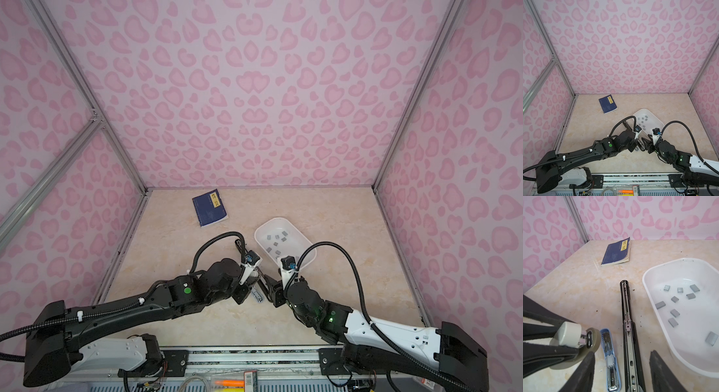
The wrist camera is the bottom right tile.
Give the distance from the end effector fingertips to the small blue stapler at [609, 355]. (Unit: cm)
=> It's 16 centimeters.
